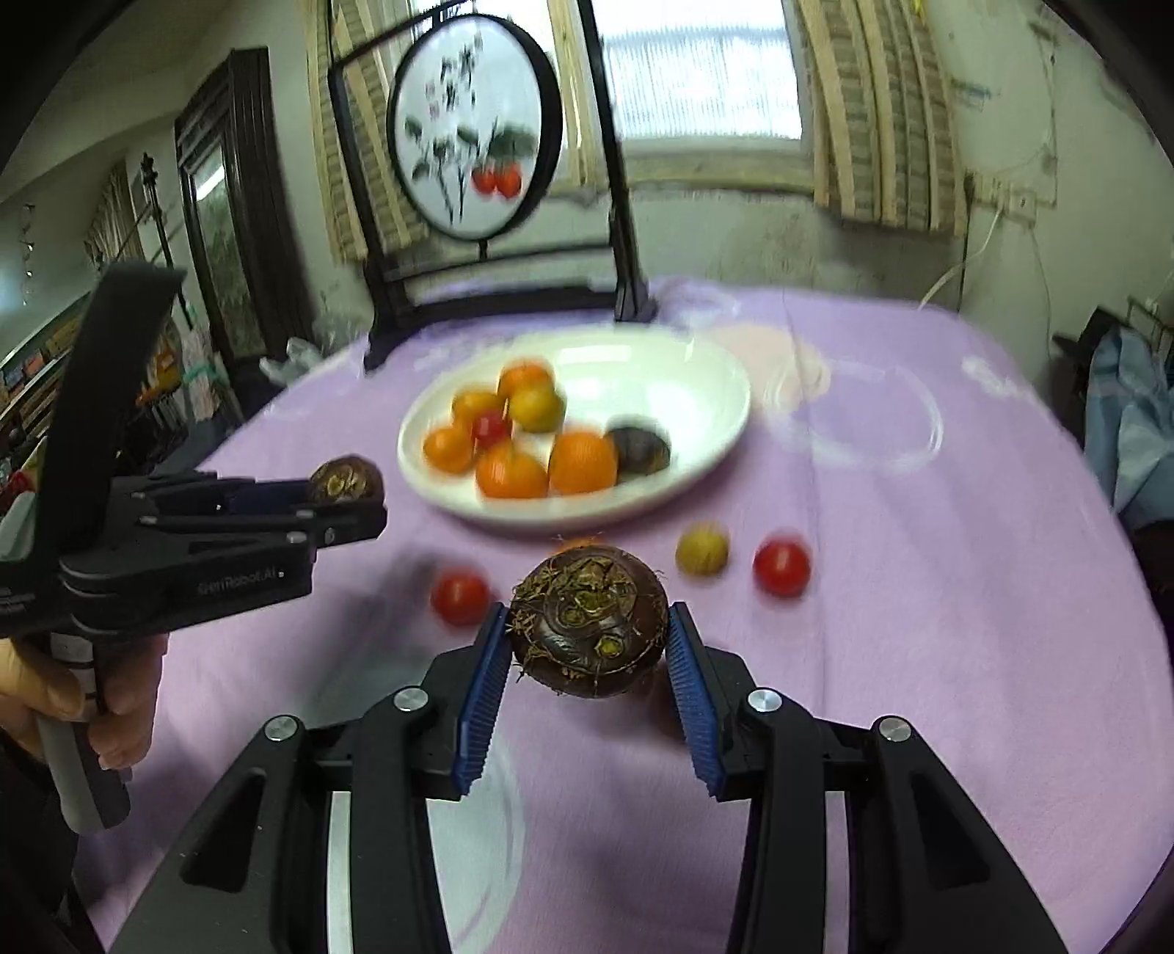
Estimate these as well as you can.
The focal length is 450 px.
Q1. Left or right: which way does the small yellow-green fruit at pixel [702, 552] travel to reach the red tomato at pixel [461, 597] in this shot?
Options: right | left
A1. left

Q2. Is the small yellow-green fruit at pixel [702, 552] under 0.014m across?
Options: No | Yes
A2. No

